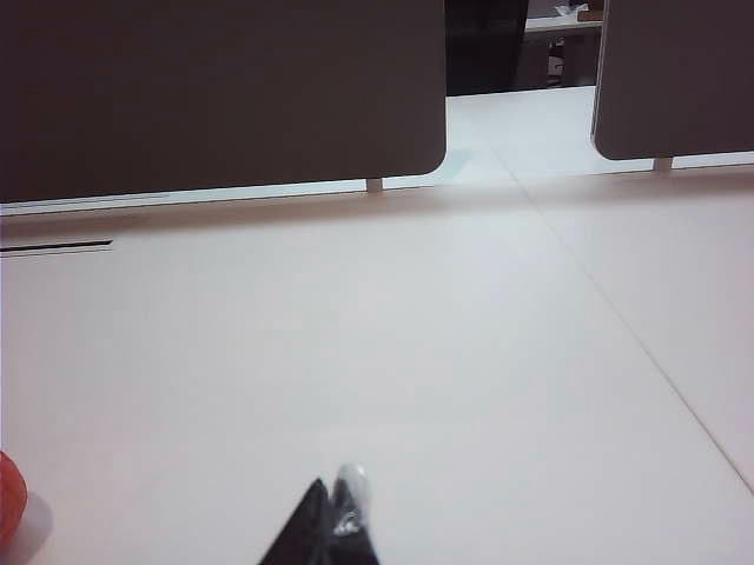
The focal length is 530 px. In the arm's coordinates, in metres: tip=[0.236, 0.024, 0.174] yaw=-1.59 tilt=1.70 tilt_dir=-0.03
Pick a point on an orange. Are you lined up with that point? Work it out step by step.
Orange: pixel (10, 500)
Where the gripper would land if lowered straight down: below the image
Offset right in the image: about -0.188 m
Offset up in the image: about 0.119 m
Image right, in the arm's axes = (cos(yaw), sin(yaw)) = (cos(-1.59), sin(-1.59)) = (-0.019, -1.000)
Image up, in the arm's axes = (-sin(yaw), cos(yaw)) = (1.000, -0.019)
Move = offset right * image right + offset up * image up = -0.188 * (-0.019, -1.000) + 0.119 * (1.000, -0.019) = (0.123, 0.186) m
Goal = tip + move = (0.236, 0.024) + (0.123, 0.186) = (0.359, 0.210) m
Length of the move = sqrt(0.123^2 + 0.186^2) = 0.223 m
Lined up (within 0.02 m)? 0.223 >= 0.02, so no
